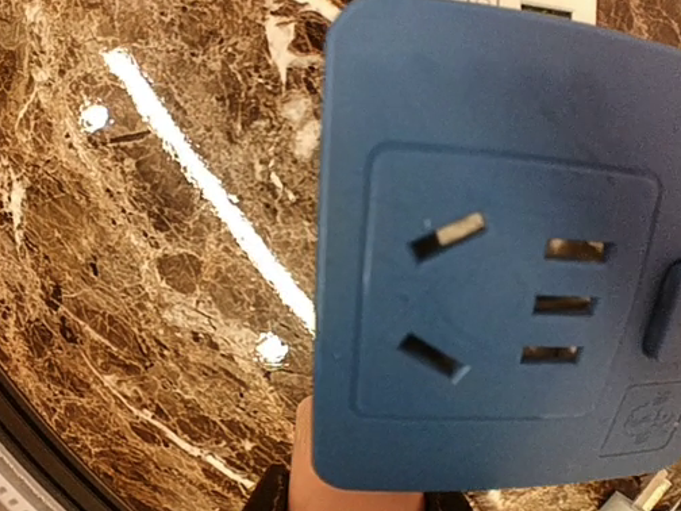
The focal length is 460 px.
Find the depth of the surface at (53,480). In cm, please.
I'd estimate 21.3 cm.
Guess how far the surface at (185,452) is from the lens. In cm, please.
I'd estimate 18.4 cm.
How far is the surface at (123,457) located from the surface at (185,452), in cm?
Around 3.9 cm, point to point.
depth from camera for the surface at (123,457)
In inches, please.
Approximately 7.6 in.
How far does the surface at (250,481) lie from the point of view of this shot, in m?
I'd say 0.185 m.
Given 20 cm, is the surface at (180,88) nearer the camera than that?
yes
